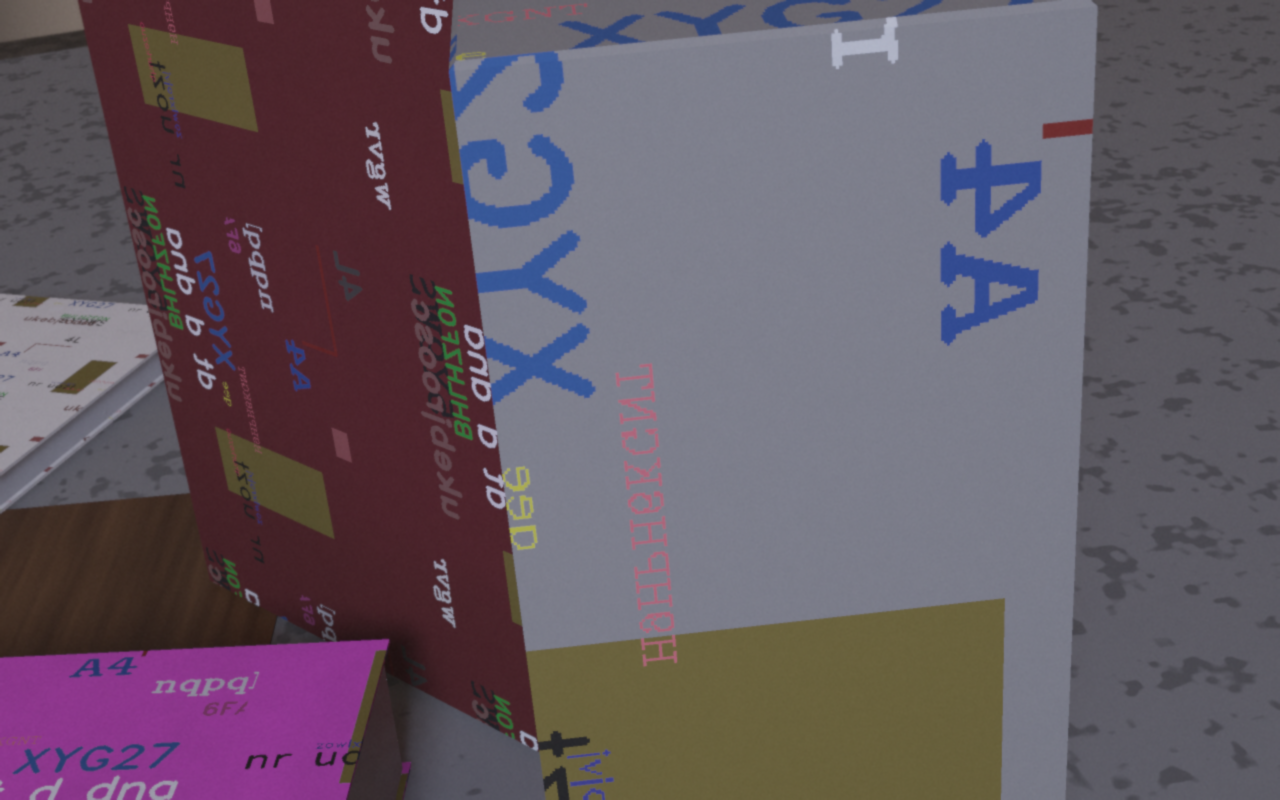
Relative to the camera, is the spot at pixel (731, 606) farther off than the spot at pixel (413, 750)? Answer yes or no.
no
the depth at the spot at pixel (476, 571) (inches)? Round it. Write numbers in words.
fifteen inches
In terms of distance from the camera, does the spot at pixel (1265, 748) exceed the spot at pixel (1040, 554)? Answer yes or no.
yes
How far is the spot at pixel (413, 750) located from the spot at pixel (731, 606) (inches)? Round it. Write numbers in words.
eight inches
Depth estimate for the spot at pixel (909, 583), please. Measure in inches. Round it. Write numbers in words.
eight inches
